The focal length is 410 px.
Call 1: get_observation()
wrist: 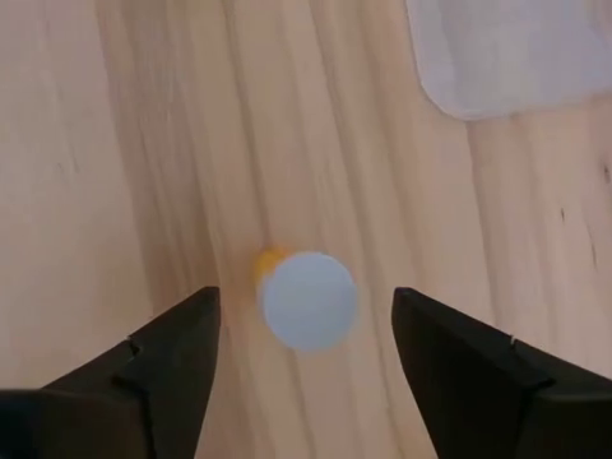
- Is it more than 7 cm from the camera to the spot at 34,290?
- Yes
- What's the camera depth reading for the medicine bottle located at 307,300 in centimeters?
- 11.1 cm
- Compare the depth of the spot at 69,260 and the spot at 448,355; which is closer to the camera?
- The spot at 448,355
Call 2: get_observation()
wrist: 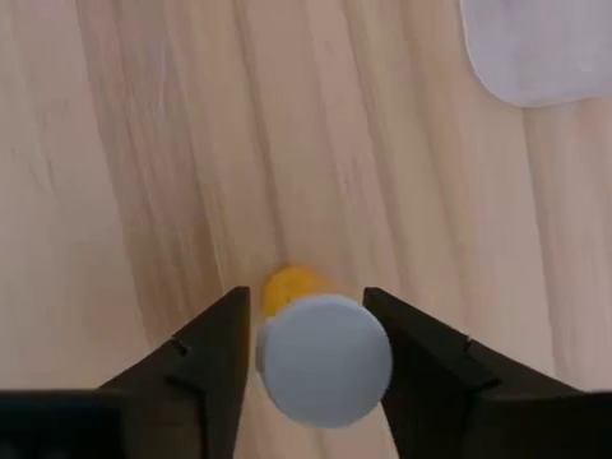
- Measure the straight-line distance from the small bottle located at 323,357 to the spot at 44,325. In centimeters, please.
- 10.3 cm
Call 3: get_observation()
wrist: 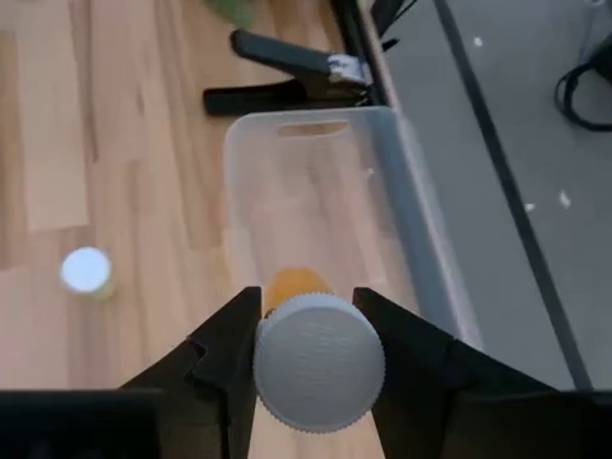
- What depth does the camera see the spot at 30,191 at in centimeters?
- 29.0 cm
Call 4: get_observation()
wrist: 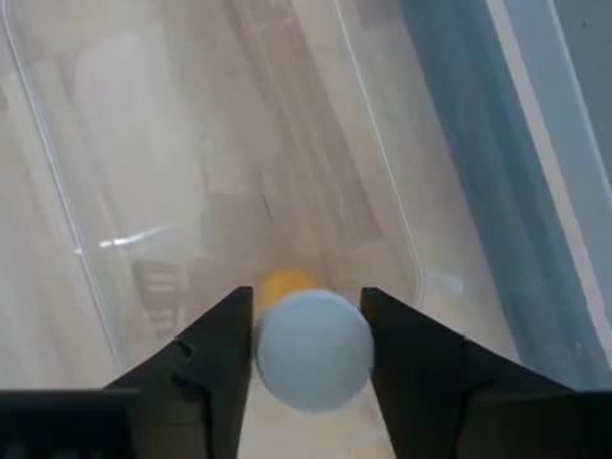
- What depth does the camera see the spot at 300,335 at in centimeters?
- 8.5 cm
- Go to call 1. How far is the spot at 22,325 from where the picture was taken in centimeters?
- 15.3 cm
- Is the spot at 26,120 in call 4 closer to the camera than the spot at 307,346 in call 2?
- No
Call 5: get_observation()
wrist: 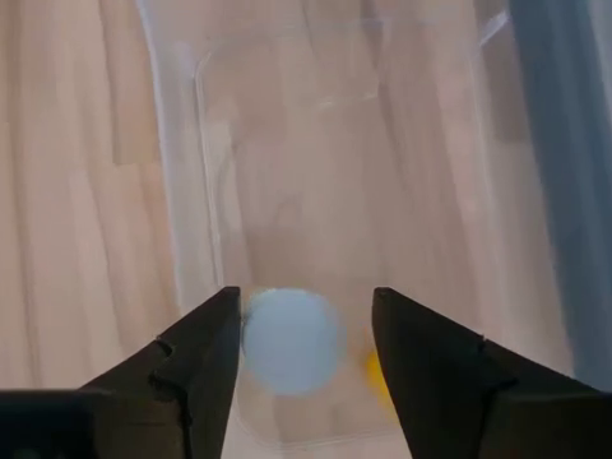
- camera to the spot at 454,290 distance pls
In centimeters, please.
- 17.9 cm
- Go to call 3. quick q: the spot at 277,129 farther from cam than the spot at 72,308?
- Yes
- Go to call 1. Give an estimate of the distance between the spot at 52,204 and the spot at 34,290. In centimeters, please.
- 3.4 cm
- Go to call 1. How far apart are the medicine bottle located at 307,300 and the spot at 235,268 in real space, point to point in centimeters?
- 6.6 cm
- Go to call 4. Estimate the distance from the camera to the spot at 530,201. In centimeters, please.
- 14.9 cm
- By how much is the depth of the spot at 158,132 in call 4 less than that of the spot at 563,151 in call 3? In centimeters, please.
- 157.7 cm
